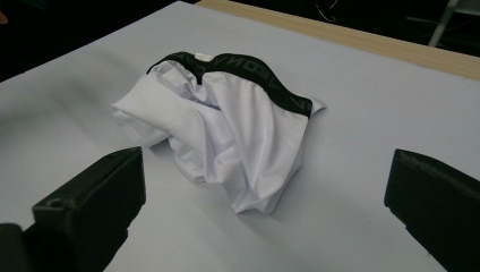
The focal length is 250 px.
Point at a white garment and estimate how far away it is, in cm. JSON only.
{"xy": [207, 102], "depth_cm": 26.8}
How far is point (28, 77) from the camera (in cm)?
45.9
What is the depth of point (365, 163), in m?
0.240
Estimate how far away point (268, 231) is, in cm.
20.9
